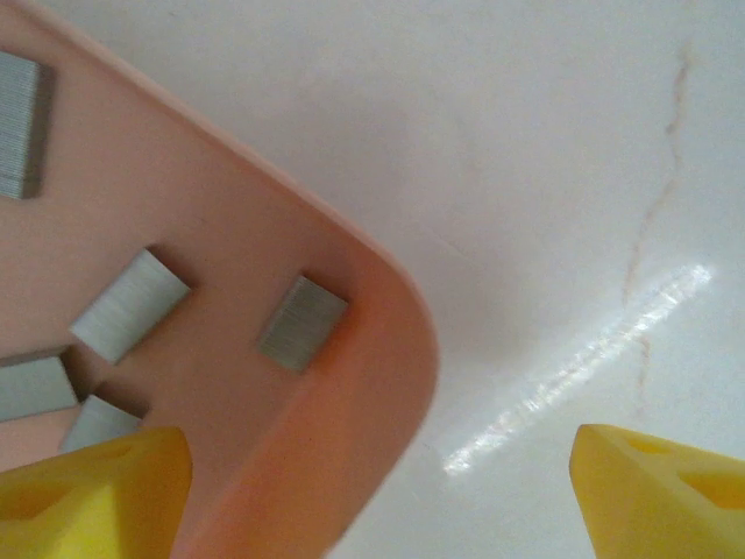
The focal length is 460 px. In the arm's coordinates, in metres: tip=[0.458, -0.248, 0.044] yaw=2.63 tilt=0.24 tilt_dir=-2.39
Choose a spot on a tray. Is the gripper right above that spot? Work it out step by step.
Tray: at (373, 349)
Where the gripper would land: (374, 404)
Offset right in the image ≈ 0.000 m
Offset up in the image ≈ 0.015 m
Image right, in the arm's axes = (cos(yaw), sin(yaw)) = (cos(2.63), sin(2.63)) = (-0.872, 0.490)
Image up, in the arm's axes = (-sin(yaw), cos(yaw)) = (-0.490, -0.872)
Move = offset right × image right + offset up × image up = 0.000 × (-0.872, 0.490) + 0.015 × (-0.490, -0.872) = (-0.007, -0.013) m
New position = tip + move = (0.458, -0.248) + (-0.007, -0.013) = (0.451, -0.261) m
Length of the move = √((-0.007)² + (-0.013)²) = 0.015 m
Lined up (within 0.02 m)? 0.015 < 0.02, so yes
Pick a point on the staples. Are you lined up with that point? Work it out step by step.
Staples: at (303, 323)
Where the gripper would land: (374, 404)
Offset right in the image ≈ -0.016 m
Offset up in the image ≈ 0.023 m
Image right, in the arm's axes = (cos(yaw), sin(yaw)) = (cos(2.63), sin(2.63)) = (-0.872, 0.490)
Image up, in the arm's axes = (-sin(yaw), cos(yaw)) = (-0.490, -0.872)
Move = offset right × image right + offset up × image up = -0.016 × (-0.872, 0.490) + 0.023 × (-0.490, -0.872) = (0.003, -0.028) m
New position = tip + move = (0.458, -0.248) + (0.003, -0.028) = (0.461, -0.276) m
Length of the move = √(0.003² + (-0.028)²) = 0.028 m
Lined up (within 0.02 m)? 0.028 ≥ 0.02, so no
